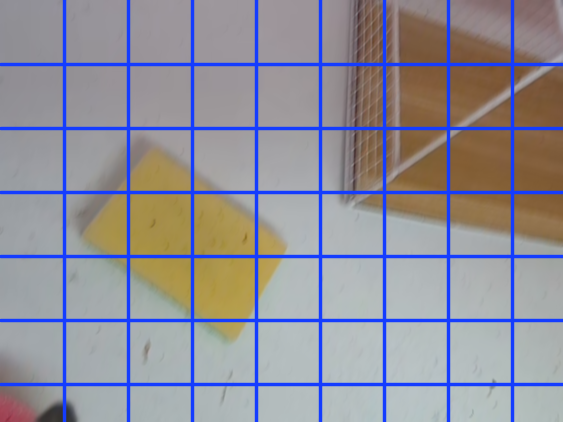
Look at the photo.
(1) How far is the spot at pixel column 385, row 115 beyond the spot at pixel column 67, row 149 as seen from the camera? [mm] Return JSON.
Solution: {"answer_mm": 75}
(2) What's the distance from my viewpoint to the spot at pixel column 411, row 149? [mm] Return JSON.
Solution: {"answer_mm": 458}
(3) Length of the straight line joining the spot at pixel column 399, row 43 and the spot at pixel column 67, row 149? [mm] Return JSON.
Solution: {"answer_mm": 292}
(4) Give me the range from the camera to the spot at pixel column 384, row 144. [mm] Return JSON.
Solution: {"answer_mm": 446}
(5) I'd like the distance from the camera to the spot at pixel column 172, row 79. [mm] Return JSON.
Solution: {"answer_mm": 417}
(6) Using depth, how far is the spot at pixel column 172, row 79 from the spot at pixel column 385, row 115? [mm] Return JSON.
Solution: {"answer_mm": 178}
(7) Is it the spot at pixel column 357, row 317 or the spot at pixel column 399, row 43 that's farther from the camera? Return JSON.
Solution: {"answer": "spot at pixel column 399, row 43"}
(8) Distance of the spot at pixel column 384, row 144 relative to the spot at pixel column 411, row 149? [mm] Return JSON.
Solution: {"answer_mm": 29}
